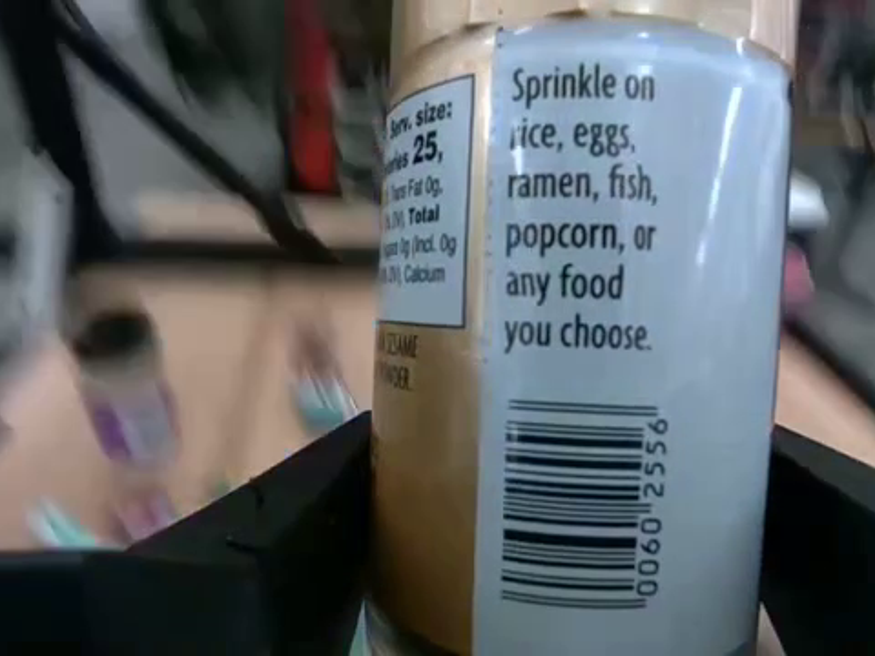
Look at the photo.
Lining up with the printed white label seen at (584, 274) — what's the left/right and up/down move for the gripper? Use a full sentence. You point straight at the printed white label seen at (584, 274) after moving 0.0 cm to the right and 3.8 cm up.
